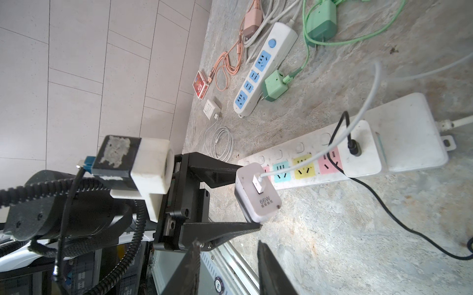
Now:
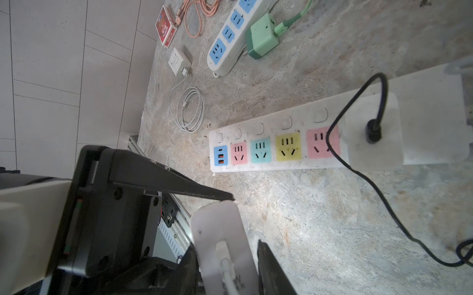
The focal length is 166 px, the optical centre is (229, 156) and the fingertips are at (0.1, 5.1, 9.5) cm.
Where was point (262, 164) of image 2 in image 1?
[284, 183]
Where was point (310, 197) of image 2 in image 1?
[330, 209]
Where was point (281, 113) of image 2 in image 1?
[295, 140]
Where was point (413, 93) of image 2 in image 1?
[393, 116]
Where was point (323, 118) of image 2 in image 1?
[327, 141]
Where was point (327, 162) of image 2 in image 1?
[336, 176]
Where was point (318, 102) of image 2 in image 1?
[323, 129]
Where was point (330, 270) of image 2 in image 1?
[358, 278]
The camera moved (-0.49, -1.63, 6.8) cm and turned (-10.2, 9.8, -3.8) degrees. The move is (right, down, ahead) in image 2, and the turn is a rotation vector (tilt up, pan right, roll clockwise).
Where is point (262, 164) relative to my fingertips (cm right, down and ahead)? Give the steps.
In image 1: (284, 183)
Lens distortion: small, but non-square pixels can throw off triangulation
Depth ≈ 25.8 cm
Right of the camera ≈ 5.2 cm
Down from the camera ≈ 1.1 cm
From the fingertips = (right, down, depth) - fingertips = (5.2, 1.1, 25.8) - (0.1, 5.1, 9.5) = (5.1, -4.0, 16.3) cm
If I closed now, would that point be between the fingertips? no
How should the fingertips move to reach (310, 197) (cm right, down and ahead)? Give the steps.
In image 1: (330, 209)
Lens distortion: small
With the camera's turn undone = (330, 209) rotated by (10.2, -9.8, 3.8) degrees = (289, 180)
Disparity in x = 289 - 310 = -21 px
Pixels from centre = 289 - 229 = 60 px
Depth = (focal length × move right - pixels from centre × move ahead) / disparity = (166 × (-0.49) - 60 × 6.8) / (-21) = (-81.34 - 408) / (-21) = -489.34 / (-21) = 23.3 cm
Right of the camera ≈ 11.4 cm
Down from the camera ≈ 5.4 cm
From the fingertips = (right, down, depth) - fingertips = (11.4, 5.4, 23.3) - (0.1, 5.1, 9.5) = (11.3, 0.3, 13.8) cm
If I closed now, would that point be between the fingertips? no
